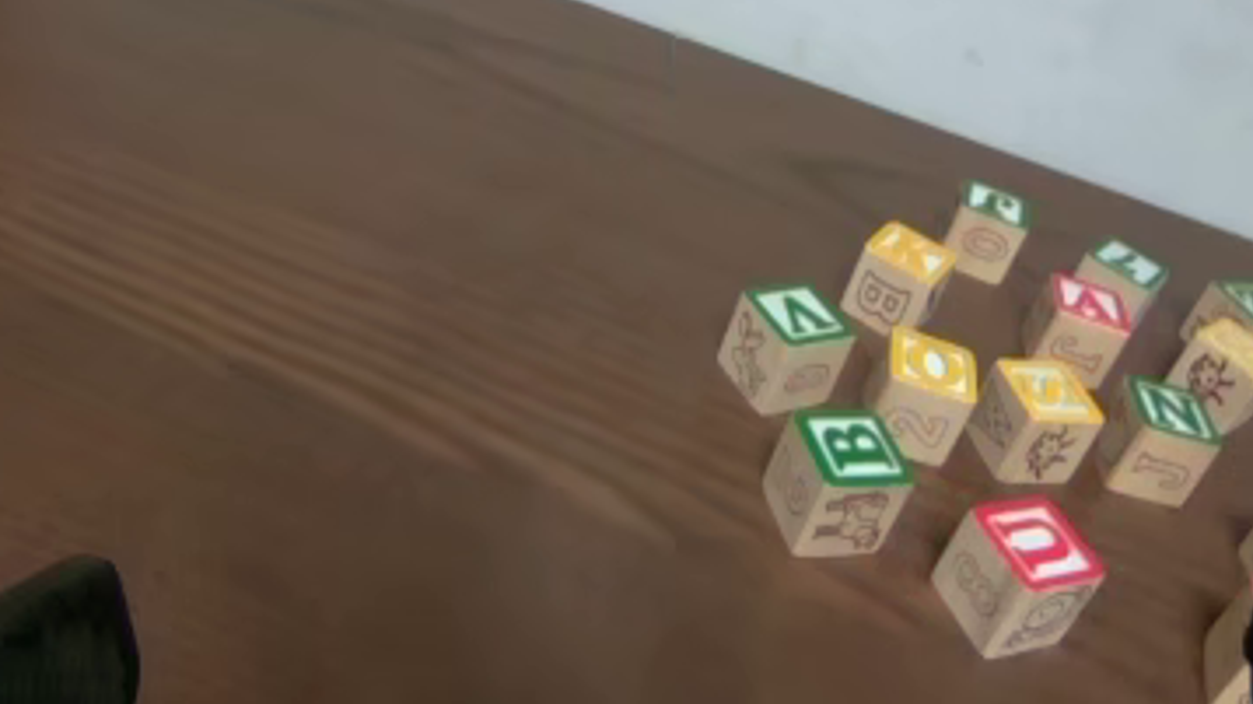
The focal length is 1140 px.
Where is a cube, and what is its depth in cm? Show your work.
Pixel: (1020, 569)
Endpoints: (959, 623), (1071, 527)
Span in pixels = sqrt((1071 - 959)**2 + (623 - 527)**2) = 148 px
True span ~ 4.2 cm
Depth = focal length * true span / span in pixels = 1140 * 4.2 / 148 = 32.4 cm
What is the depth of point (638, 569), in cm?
31.1
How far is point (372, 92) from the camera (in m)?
0.486
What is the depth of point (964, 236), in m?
0.485
